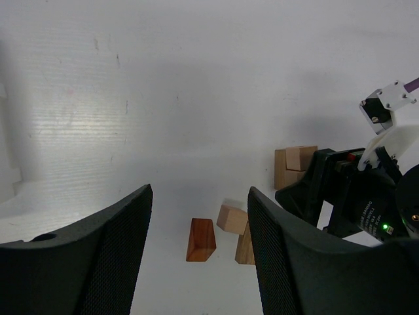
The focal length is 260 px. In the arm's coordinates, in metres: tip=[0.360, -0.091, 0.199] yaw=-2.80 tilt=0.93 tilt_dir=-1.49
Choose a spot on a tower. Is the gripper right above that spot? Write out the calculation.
Tower: at (295, 167)
Spot straight below the gripper: (157, 172)
Gap right in the image ≈ 0.174 m
Gap up in the image ≈ 0.008 m
Image right, in the arm's axes = (cos(yaw), sin(yaw)) = (cos(-2.80), sin(-2.80)) = (-0.942, -0.335)
Image up, in the arm's axes = (-sin(yaw), cos(yaw)) = (0.335, -0.942)
Move = gap right × image right + gap up × image up = 0.174 × (-0.942, -0.335) + 0.008 × (0.335, -0.942) = (-0.161, -0.066) m
New position = tip + move = (0.360, -0.091) + (-0.161, -0.066) = (0.199, -0.157) m
Distance to move = √((-0.161)² + (-0.066)²) = 0.174 m
Lined up (within 0.02 m)? 0.174 ≥ 0.02, so no
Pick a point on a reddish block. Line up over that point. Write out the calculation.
Reddish block: at (201, 239)
Spot straight below the gripper: (157, 172)
Gap right in the image ≈ 0.054 m
Gap up in the image ≈ -0.085 m
Image right, in the arm's axes = (cos(yaw), sin(yaw)) = (cos(-2.80), sin(-2.80)) = (-0.942, -0.335)
Image up, in the arm's axes = (-sin(yaw), cos(yaw)) = (0.335, -0.942)
Move = gap right × image right + gap up × image up = 0.054 × (-0.942, -0.335) + (-0.085) × (0.335, -0.942) = (-0.079, 0.062) m
New position = tip + move = (0.360, -0.091) + (-0.079, 0.062) = (0.281, -0.029) m
Distance to move = √((-0.079)² + 0.062²) = 0.100 m
Lined up to begin with (within 0.02 m)? 0.100 ≥ 0.02, so no
